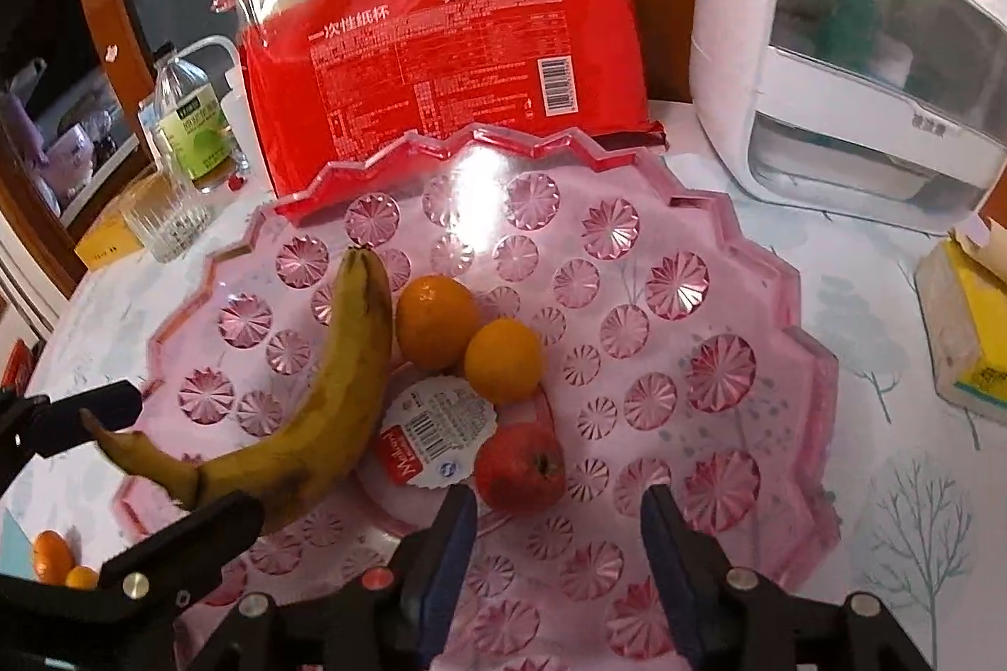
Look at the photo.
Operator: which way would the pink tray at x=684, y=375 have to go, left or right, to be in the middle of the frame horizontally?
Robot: Left.
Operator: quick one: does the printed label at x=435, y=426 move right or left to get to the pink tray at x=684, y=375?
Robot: Right.
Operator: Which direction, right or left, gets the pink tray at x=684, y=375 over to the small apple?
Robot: Left.
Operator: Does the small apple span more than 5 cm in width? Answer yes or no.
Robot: No.
